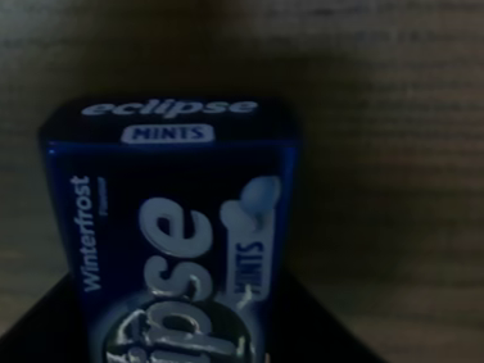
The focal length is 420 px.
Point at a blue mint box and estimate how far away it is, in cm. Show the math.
Position in the image: (170, 237)
Endpoints: (59, 229), (285, 229)
Size in pixels = 285 - 59 = 226 px
Real size ~ 3.4 cm
Depth = focal length * real size / size in pixels = 420 * 3.4 / 226 = 6.3 cm
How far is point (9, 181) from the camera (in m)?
0.084
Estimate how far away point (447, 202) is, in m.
0.084
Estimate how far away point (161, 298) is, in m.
0.066
